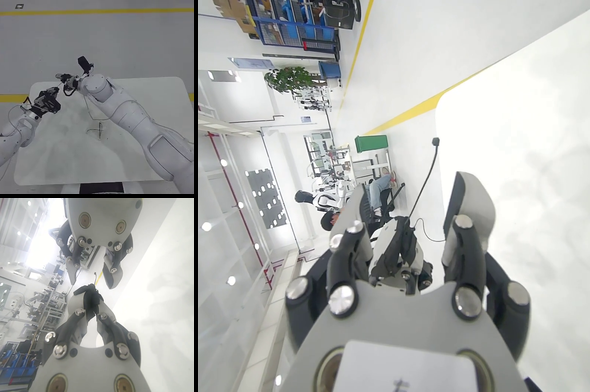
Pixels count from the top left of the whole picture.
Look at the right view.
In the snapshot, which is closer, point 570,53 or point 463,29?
point 570,53

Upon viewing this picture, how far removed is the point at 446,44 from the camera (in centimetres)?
108.1

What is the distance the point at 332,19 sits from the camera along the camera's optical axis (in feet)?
8.44

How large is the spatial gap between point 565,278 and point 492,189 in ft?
0.52

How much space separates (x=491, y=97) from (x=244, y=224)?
6782 millimetres

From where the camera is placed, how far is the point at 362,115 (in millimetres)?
3487

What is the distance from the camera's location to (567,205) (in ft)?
0.66

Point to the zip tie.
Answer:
[427,179]

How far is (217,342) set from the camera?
3.73 meters

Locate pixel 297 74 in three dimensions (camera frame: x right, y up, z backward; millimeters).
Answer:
(-2447, 3132, -4196)

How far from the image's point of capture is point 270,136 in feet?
18.47

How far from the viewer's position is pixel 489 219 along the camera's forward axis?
3.54 inches

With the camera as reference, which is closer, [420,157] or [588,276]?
[588,276]

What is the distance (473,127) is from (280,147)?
6.87 metres

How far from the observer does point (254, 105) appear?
207.17 inches

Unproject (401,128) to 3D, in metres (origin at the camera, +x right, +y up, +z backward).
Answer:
(0.107, 0.848, -2.002)

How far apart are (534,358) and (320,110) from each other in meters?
6.89

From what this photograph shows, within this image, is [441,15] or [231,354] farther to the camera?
[231,354]
